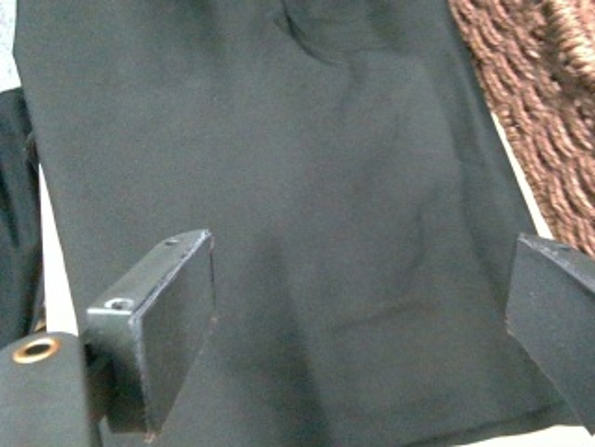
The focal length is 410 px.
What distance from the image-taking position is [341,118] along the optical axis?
179 mm

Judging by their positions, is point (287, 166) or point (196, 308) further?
point (287, 166)

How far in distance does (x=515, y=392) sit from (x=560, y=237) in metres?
0.083

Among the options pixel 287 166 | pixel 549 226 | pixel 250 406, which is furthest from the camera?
pixel 549 226

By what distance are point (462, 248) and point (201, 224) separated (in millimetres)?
111

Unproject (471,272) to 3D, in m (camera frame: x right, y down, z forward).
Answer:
(0.075, 0.021, 0.169)

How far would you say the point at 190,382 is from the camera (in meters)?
0.155

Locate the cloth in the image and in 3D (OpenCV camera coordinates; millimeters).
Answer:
(298, 203), at (1, -8, 170)

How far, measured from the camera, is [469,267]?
0.557 ft

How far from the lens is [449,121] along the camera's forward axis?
0.608 feet

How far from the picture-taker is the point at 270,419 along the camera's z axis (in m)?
0.153

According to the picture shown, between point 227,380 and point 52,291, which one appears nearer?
point 227,380

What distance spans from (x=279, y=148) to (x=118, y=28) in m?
0.106

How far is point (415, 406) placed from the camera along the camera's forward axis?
155 mm

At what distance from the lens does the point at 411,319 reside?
162 mm

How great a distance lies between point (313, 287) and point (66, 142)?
12.7cm

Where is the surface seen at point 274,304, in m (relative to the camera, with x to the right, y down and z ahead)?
(-0.009, 0.032, 0.161)

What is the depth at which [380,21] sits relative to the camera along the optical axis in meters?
0.222
